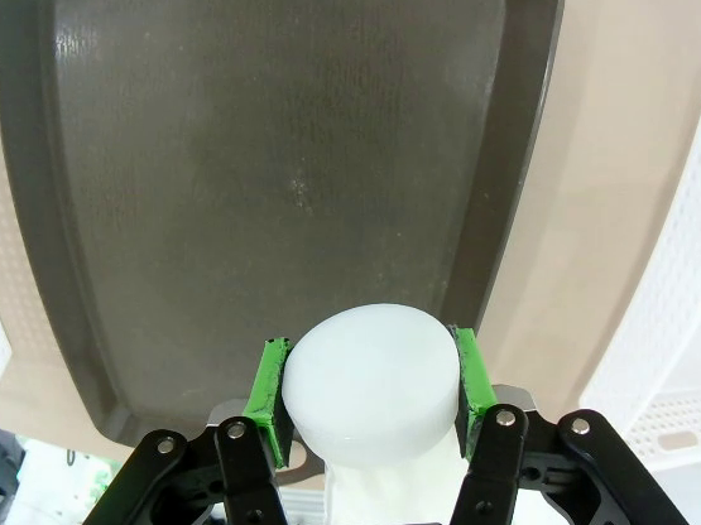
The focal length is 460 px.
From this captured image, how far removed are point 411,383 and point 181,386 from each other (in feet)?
0.906

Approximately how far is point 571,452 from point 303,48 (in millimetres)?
202

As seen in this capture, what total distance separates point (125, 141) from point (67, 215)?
0.071m

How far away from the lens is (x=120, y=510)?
79mm

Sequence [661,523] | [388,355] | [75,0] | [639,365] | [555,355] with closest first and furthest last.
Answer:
[661,523] → [388,355] → [75,0] → [639,365] → [555,355]

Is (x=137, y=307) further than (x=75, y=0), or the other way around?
(x=137, y=307)

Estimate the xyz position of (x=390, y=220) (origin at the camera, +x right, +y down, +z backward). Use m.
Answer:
(0.023, -0.024, -0.257)

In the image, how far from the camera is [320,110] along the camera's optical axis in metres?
0.223

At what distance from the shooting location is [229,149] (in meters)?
0.234

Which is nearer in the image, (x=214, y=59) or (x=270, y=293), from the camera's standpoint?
(x=214, y=59)

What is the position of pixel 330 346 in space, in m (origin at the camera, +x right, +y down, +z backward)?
(-0.006, 0.024, -0.129)

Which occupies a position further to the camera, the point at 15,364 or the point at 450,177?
the point at 15,364

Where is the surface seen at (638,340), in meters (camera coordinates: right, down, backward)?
(0.201, 0.055, -0.272)

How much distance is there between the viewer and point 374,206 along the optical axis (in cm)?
25.2

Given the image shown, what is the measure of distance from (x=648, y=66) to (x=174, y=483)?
0.939 feet

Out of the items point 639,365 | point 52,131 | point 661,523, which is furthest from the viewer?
point 639,365

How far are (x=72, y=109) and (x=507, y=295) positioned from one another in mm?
294

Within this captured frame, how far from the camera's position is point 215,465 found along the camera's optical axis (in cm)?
9.7

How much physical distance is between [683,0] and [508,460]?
263mm

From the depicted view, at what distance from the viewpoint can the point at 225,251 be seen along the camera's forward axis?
10.58 inches

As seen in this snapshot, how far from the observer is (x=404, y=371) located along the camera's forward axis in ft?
0.395

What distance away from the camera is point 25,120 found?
0.675 ft

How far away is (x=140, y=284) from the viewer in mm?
284
